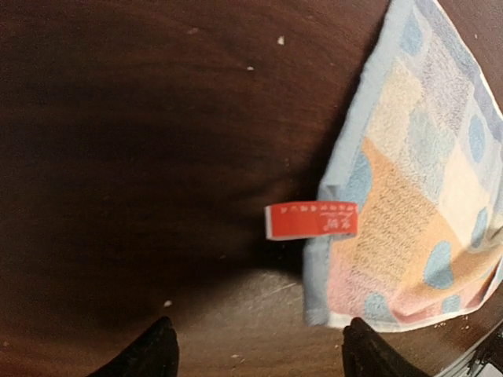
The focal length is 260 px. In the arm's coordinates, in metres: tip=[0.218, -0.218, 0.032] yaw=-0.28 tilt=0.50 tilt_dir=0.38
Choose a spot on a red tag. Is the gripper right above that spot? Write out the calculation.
Red tag: at (292, 220)
Where the gripper would land: (239, 303)
Error right in the image ≈ 0.015 m
Error up in the image ≈ 0.043 m
Image right, in the arm's axes = (cos(yaw), sin(yaw)) = (cos(-0.28), sin(-0.28)) = (0.961, -0.276)
Image up, in the arm's axes = (-sin(yaw), cos(yaw)) = (0.276, 0.961)
Move = error right * image right + error up * image up = 0.015 * (0.961, -0.276) + 0.043 * (0.276, 0.961) = (0.026, 0.037) m
Goal = tip + move = (0.218, -0.218) + (0.026, 0.037) = (0.244, -0.181) m
Length of the move = sqrt(0.026^2 + 0.037^2) = 0.045 m
Lined up (within 0.02 m)? 0.045 >= 0.02, so no
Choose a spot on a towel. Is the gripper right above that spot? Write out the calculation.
Towel: at (416, 157)
Where the gripper would land: (239, 303)
Error right in the image ≈ 0.118 m
Error up in the image ≈ 0.070 m
Image right, in the arm's axes = (cos(yaw), sin(yaw)) = (cos(-0.28), sin(-0.28)) = (0.961, -0.276)
Image up, in the arm's axes = (-sin(yaw), cos(yaw)) = (0.276, 0.961)
Move = error right * image right + error up * image up = 0.118 * (0.961, -0.276) + 0.070 * (0.276, 0.961) = (0.133, 0.035) m
Goal = tip + move = (0.218, -0.218) + (0.133, 0.035) = (0.351, -0.183) m
Length of the move = sqrt(0.133^2 + 0.035^2) = 0.138 m
Lined up (within 0.02 m)? 0.138 >= 0.02, so no
